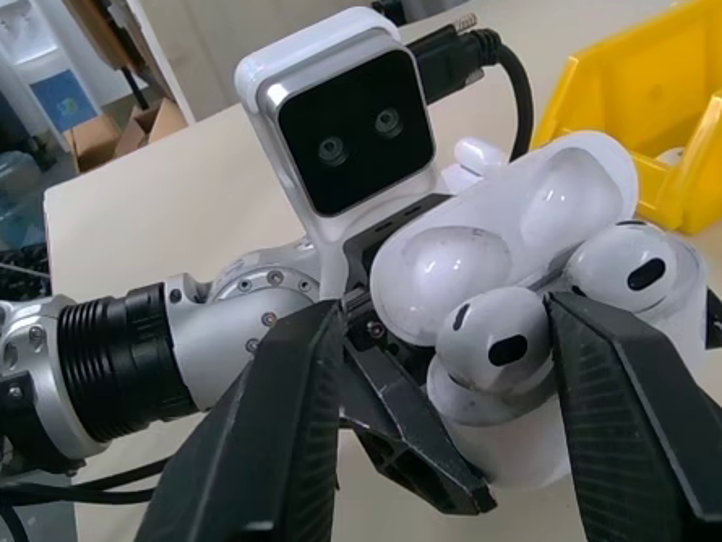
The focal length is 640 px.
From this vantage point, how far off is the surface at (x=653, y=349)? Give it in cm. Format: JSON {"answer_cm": 7.1}
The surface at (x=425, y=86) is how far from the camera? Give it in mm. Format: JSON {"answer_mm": 188}
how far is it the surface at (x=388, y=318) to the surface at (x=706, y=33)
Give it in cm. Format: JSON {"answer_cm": 38.5}
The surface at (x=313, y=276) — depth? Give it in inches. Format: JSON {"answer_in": 9.6}
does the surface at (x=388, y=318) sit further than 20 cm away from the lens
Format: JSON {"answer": false}
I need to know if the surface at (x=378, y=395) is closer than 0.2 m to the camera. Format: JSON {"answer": true}
